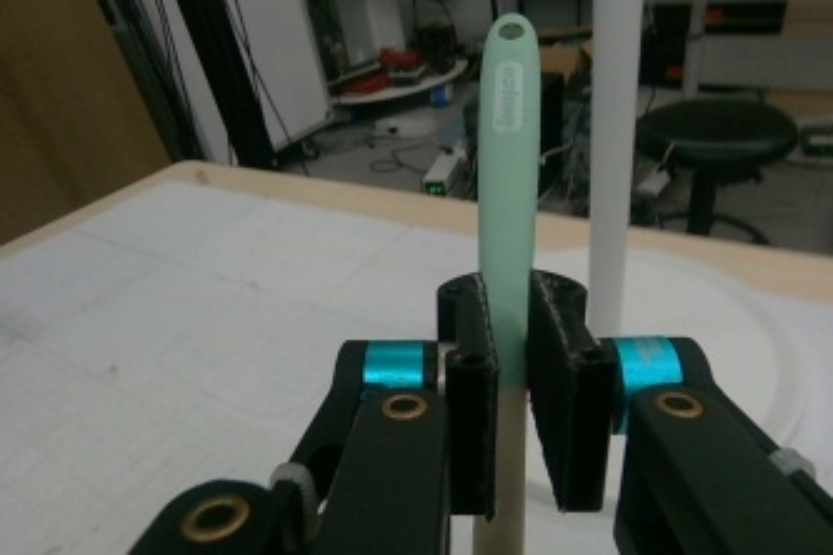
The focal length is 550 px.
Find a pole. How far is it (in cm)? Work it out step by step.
Position in the image: (614, 151)
Opposite edges: (590, 167), (630, 169)
Apparent size = √((630 − 590)² + (169 − 167)²) = 40 px
Real size ≈ 1.9 cm
Distance = focal length × real size ÷ apparent size = 550 × 1.9 ÷ 40 = 26.1 cm
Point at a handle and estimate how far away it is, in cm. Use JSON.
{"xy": [509, 151], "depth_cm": 11.0}
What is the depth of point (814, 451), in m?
0.25
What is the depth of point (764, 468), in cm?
5.7
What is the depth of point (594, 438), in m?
0.08
